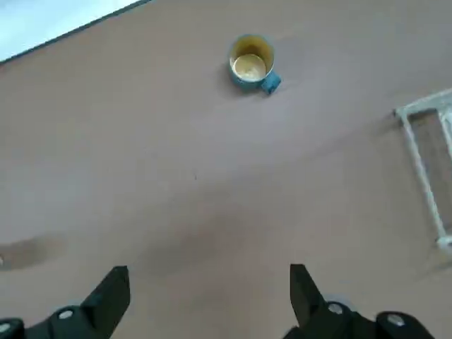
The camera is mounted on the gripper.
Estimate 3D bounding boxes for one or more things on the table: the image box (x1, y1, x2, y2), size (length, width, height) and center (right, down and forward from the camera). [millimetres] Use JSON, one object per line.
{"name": "blue mug", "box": [229, 35, 281, 95], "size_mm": [97, 85, 92], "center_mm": [51, -194, 521]}

